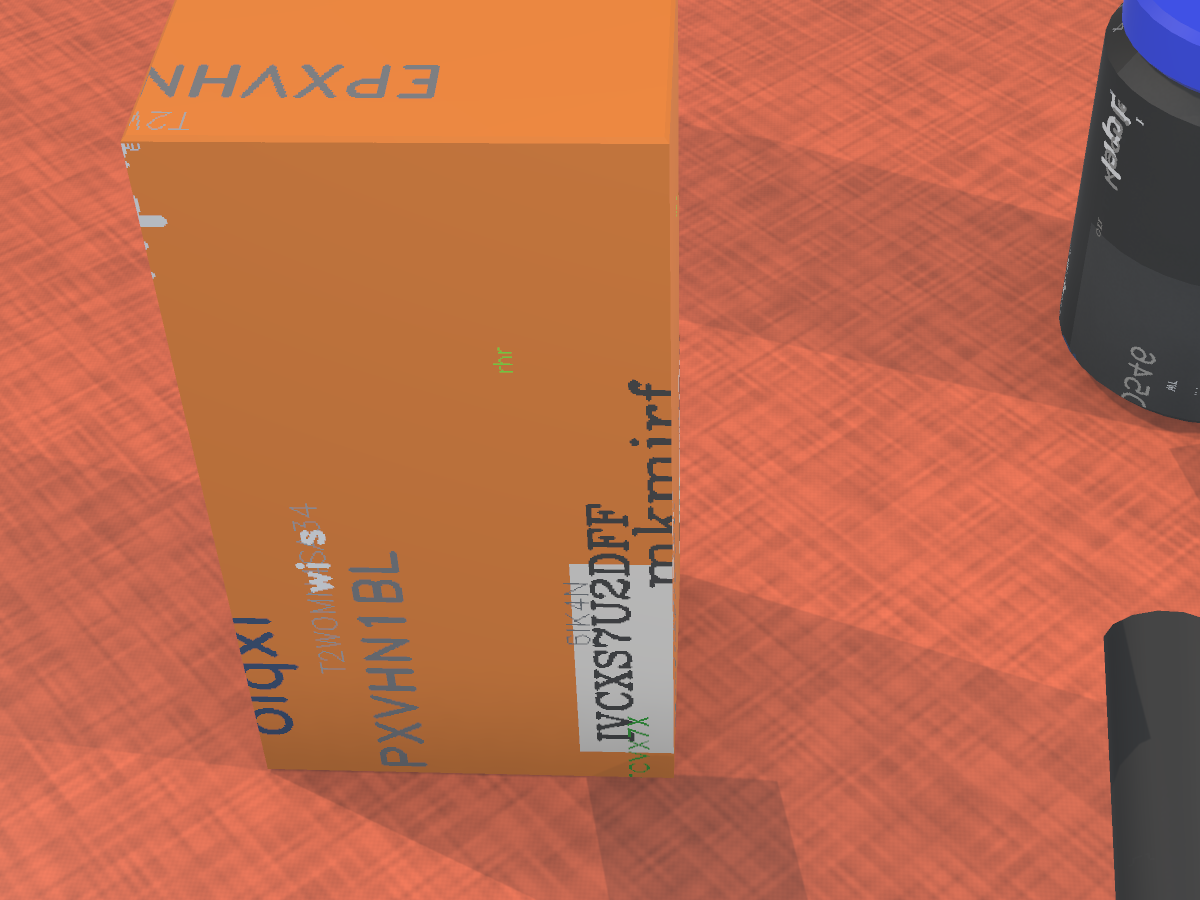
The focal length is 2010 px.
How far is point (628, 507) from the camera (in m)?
0.389
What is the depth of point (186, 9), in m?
0.363
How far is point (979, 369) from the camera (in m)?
0.545
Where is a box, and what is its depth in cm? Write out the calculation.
Location: (430, 368)
Edges: (178, 389), (678, 389)
Apparent size = 678 − 178 = 500 px
Actual size ≈ 9.3 cm
Depth = focal length × actual size / apparent size = 2010 × 9.3 / 500 = 37.4 cm
